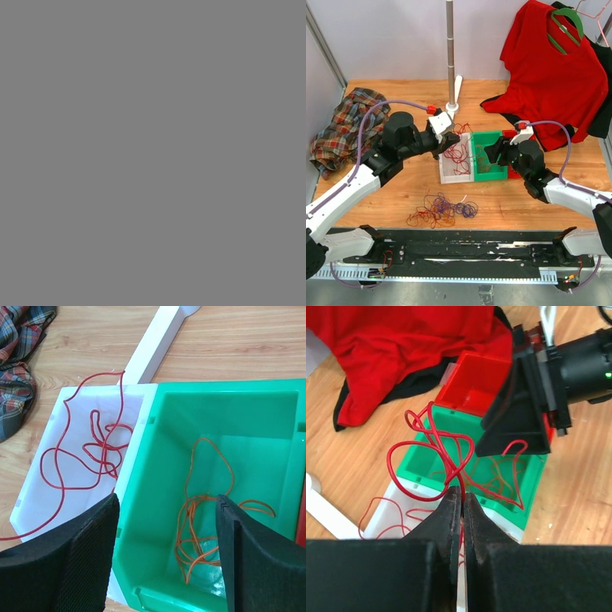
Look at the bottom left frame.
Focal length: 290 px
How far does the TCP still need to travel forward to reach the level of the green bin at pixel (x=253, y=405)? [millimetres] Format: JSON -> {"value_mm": 91}
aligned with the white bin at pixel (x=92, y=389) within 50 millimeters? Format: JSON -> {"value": false}
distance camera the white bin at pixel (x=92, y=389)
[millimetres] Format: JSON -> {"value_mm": 277}
